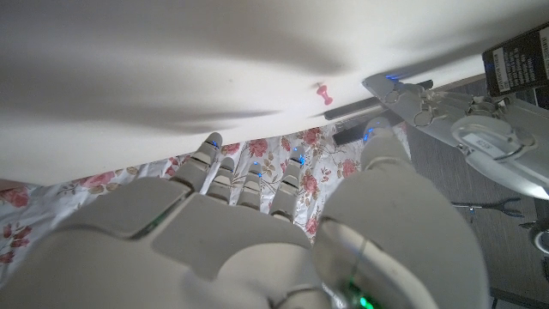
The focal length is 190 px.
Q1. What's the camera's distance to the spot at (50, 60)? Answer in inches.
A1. 2.5 inches.

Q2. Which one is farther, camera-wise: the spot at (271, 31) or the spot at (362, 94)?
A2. The spot at (362, 94).

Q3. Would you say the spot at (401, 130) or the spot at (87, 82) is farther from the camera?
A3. The spot at (401, 130).

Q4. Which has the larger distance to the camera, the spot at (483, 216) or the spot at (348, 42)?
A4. The spot at (483, 216).

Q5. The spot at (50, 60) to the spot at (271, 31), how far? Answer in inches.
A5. 3.0 inches.

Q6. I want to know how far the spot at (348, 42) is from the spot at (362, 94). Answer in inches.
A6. 6.8 inches.

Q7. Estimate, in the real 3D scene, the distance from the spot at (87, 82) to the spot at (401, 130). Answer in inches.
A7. 43.8 inches.

